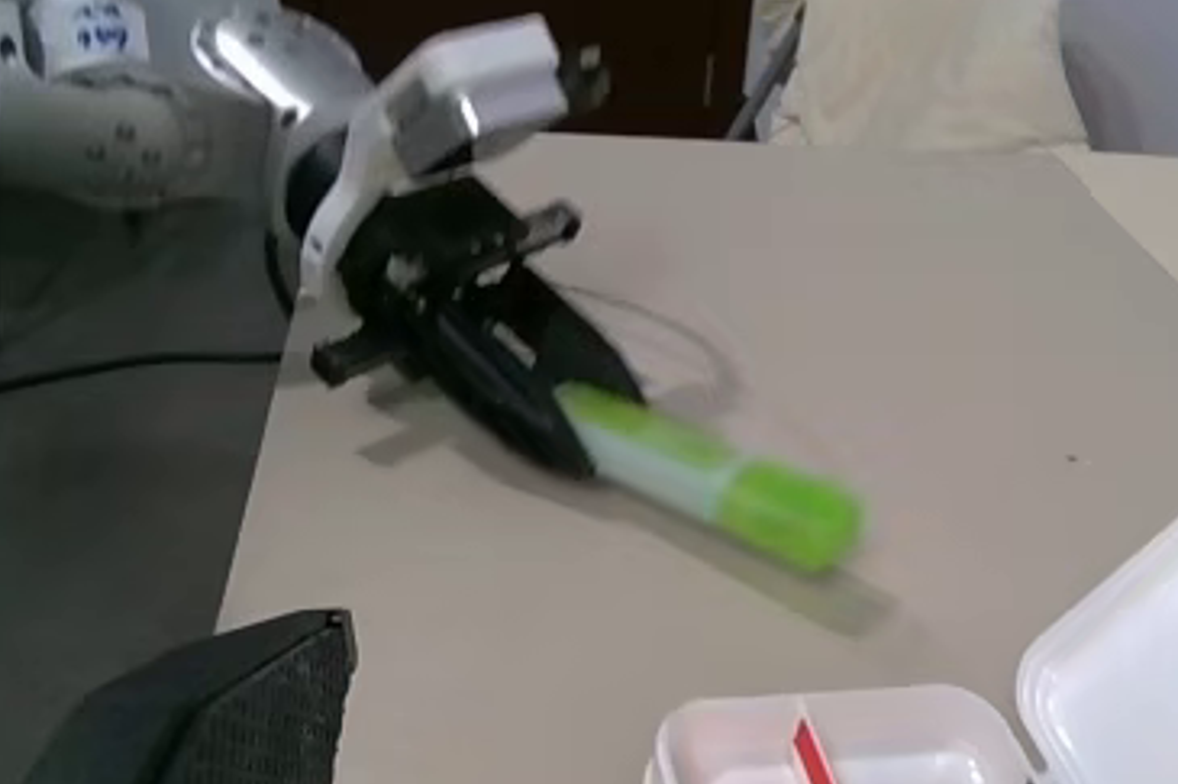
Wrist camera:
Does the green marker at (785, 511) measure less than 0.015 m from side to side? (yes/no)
no
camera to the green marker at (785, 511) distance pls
377 mm
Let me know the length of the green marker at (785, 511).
98 mm
